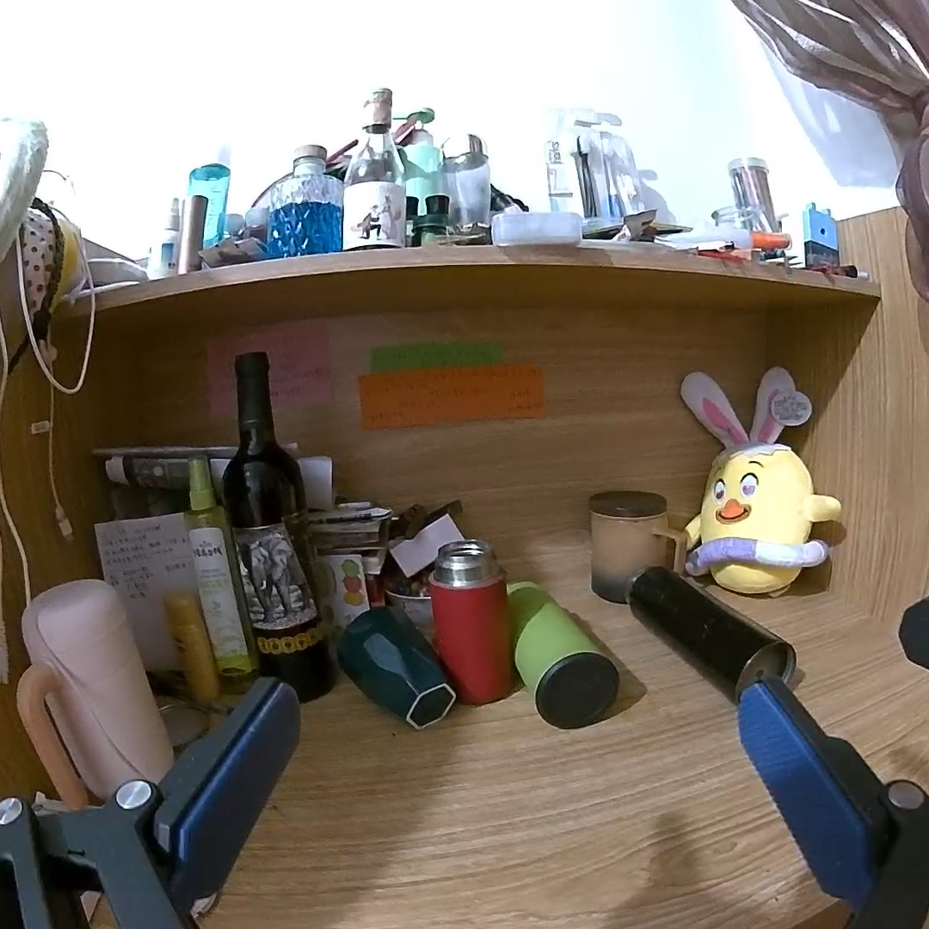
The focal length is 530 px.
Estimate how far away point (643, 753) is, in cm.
34.8
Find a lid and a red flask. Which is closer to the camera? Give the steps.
Lid: at (628, 504), depth: about 58.2 cm
Red flask: at (469, 622), depth: about 39.6 cm
Comparison: 39.6 < 58.2
Closer to the camera: red flask
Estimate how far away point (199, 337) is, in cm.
47.6
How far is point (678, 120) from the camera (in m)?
0.54
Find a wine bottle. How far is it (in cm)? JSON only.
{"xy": [273, 526], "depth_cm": 37.6}
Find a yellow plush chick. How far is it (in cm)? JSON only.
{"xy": [757, 516], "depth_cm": 54.2}
